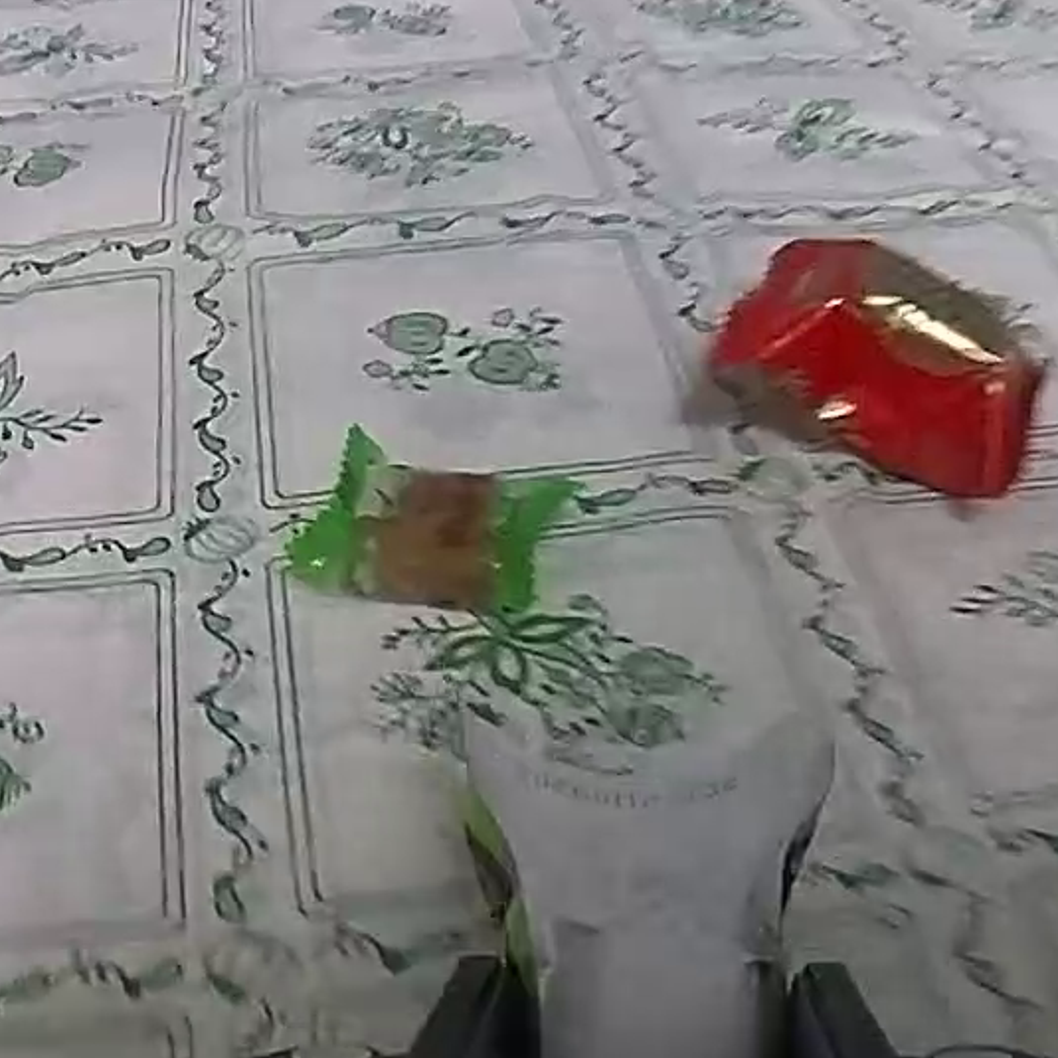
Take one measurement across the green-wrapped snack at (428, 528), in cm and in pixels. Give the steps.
Real span ≈ 2.3 cm
Edges: (411, 601), (442, 470)
Span in the image = sqrt((442 - 411)^2 + (601 - 470)^2) = 135 px
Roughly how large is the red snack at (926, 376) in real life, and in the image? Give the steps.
Real span ≈ 5.9 cm
Edges: (744, 295), (1029, 422)
Span in the image = sqrt((1029 - 744)^2 + (422 - 295)^2) = 312 px
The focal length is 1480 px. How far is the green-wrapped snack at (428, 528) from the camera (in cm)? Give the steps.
Distance from the camera = focal length * real span / span in the image = 1480 * 2.3 / 135 = 25.2 cm
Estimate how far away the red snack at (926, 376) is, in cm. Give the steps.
Distance from the camera = focal length * real span / span in the image = 1480 * 5.9 / 312 = 28.0 cm
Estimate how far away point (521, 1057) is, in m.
0.13
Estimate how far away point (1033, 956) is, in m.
0.21
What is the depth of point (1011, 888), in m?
0.21
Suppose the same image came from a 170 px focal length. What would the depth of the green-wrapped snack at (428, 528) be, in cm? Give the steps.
Distance from the camera = focal length * real span / span in the image = 170 * 2.3 / 135 = 2.9 cm
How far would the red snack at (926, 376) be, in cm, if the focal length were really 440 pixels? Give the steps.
Distance from the camera = focal length * real span / span in the image = 440 * 5.9 / 312 = 8.3 cm
